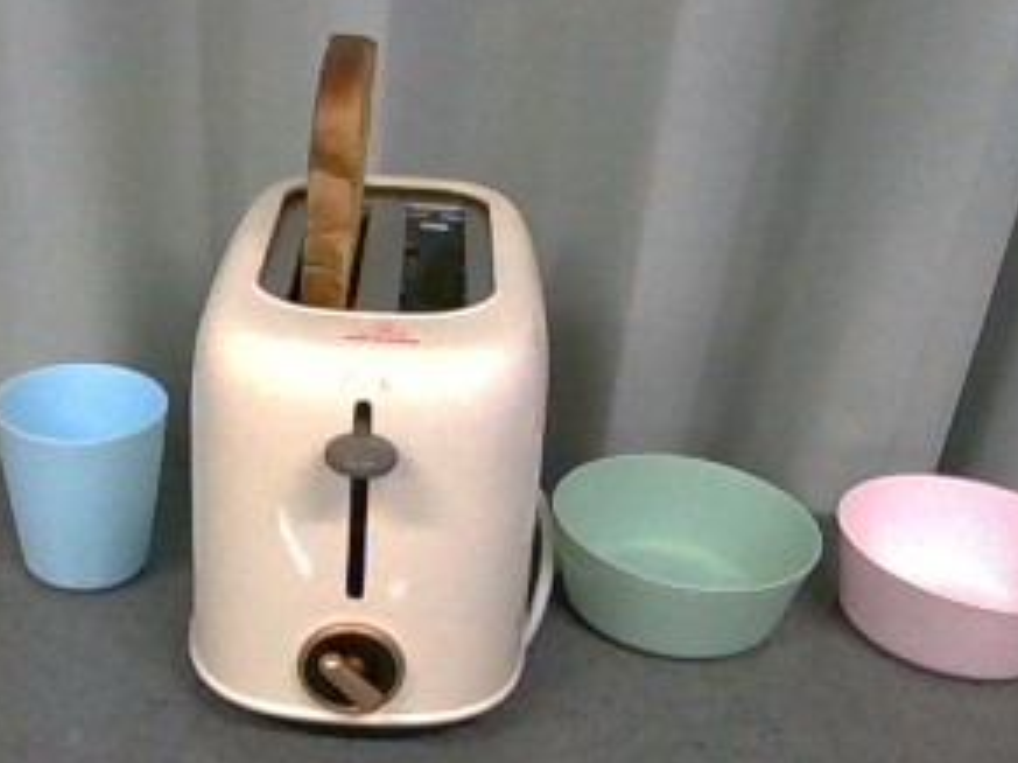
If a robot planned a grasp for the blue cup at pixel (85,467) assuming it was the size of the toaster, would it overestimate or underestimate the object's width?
overestimate
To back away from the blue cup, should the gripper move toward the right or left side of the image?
right
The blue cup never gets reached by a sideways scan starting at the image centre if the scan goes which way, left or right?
right
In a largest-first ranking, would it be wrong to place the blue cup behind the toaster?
no
